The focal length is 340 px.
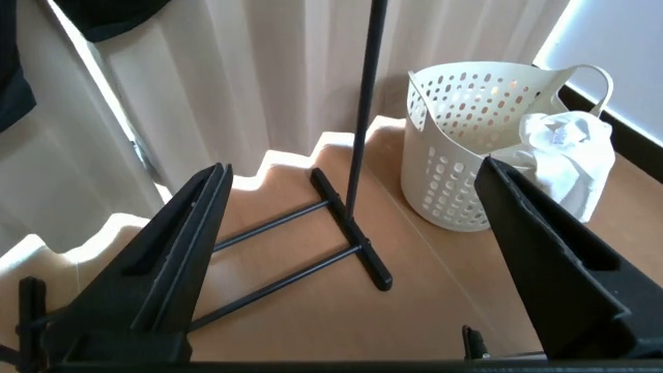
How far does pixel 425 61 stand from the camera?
101.3 cm

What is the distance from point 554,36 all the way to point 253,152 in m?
1.184

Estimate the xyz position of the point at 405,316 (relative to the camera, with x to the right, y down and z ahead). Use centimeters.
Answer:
(17.9, 30.9, 79.4)

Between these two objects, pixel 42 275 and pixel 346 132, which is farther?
pixel 346 132

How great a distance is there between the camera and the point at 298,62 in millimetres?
796

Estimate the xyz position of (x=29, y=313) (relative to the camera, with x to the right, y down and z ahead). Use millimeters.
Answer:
(-679, 287, 748)

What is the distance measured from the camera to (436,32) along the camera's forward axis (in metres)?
0.943

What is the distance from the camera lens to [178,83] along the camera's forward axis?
0.743m

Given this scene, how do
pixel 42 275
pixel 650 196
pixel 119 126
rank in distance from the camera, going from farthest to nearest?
pixel 650 196
pixel 42 275
pixel 119 126

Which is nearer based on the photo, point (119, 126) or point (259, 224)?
point (119, 126)

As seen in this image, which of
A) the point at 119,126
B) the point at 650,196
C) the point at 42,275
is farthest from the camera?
the point at 650,196

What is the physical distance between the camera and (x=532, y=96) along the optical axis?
2.969 ft

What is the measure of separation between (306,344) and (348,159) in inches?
23.12

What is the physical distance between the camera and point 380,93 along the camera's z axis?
41.05 inches

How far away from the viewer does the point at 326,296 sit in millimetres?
819

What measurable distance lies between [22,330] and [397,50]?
1.129 meters

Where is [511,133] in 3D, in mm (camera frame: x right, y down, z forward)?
(528, -155, 973)

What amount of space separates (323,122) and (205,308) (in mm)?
625

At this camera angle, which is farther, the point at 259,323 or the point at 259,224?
the point at 259,224

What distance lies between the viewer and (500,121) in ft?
3.263

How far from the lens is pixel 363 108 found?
61.5 centimetres

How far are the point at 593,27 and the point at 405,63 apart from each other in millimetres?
695

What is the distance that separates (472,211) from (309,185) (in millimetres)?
473
